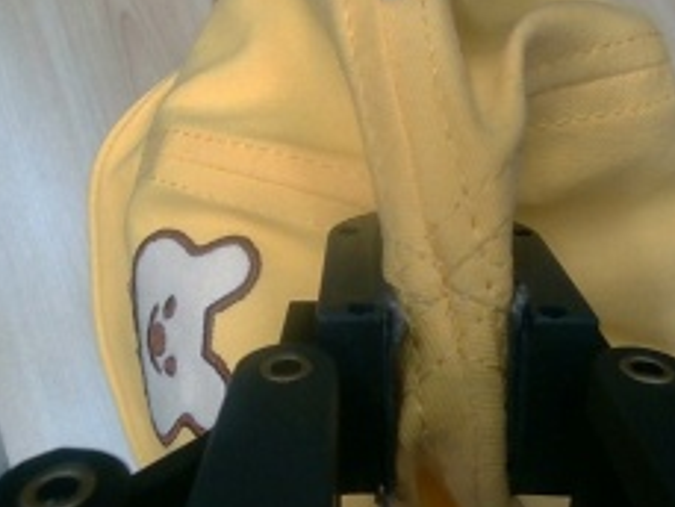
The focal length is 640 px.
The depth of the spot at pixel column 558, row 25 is 11 cm.
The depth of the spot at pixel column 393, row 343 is 8 cm.
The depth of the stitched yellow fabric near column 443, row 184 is 9 cm.
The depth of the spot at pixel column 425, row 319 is 9 cm.
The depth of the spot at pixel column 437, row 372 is 9 cm.
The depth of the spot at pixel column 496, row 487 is 9 cm.
